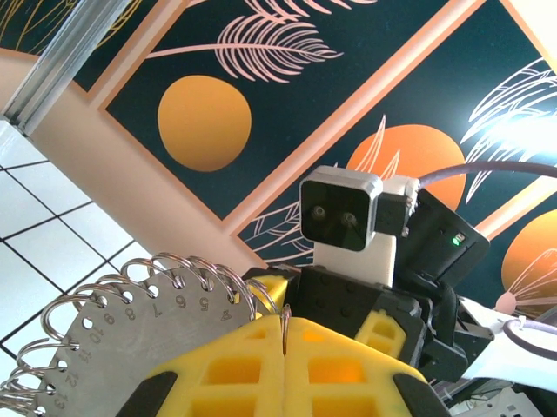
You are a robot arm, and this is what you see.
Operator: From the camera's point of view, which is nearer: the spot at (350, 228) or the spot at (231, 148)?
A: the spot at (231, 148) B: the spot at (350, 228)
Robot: B
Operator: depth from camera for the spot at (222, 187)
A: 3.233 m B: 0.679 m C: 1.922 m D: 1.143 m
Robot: B
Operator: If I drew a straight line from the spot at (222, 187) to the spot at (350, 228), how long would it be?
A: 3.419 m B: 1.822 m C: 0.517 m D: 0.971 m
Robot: C
